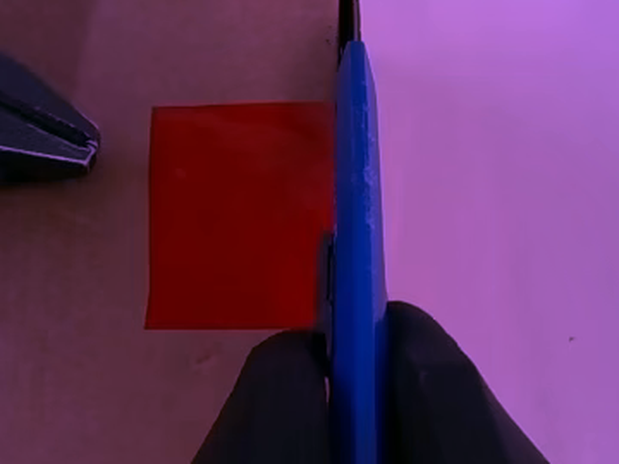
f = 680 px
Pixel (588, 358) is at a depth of 18.2 cm.
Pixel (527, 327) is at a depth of 18.5 cm.
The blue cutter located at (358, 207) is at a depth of 9.1 cm.
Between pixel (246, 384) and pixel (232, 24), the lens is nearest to pixel (246, 384).
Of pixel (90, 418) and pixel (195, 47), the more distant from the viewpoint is pixel (195, 47).
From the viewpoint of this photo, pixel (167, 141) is 13.0 cm away.
